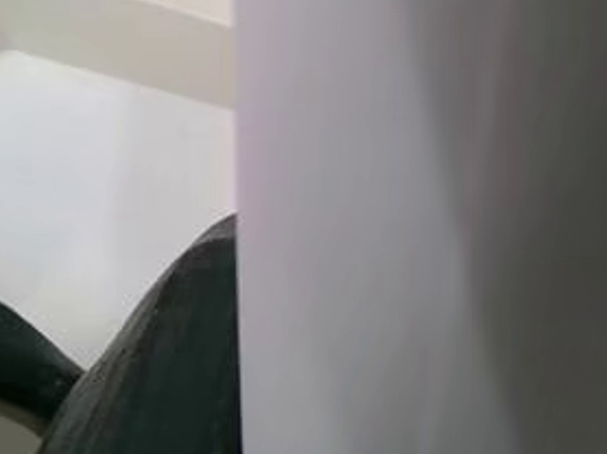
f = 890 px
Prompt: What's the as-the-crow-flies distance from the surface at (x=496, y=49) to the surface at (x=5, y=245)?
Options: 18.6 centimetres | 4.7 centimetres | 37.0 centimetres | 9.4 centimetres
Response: 18.6 centimetres

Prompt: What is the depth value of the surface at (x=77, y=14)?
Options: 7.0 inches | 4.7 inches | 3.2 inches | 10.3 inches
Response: 10.3 inches

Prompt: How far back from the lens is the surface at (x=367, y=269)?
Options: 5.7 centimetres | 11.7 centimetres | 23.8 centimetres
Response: 5.7 centimetres

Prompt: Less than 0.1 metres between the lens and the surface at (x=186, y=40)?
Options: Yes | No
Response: No

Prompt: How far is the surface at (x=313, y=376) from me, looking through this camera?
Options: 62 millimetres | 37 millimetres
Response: 62 millimetres

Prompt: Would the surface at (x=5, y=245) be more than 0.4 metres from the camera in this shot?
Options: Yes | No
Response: No

